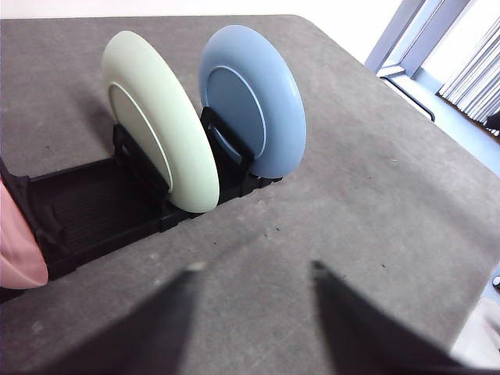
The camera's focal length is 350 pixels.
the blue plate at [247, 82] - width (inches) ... 6.9
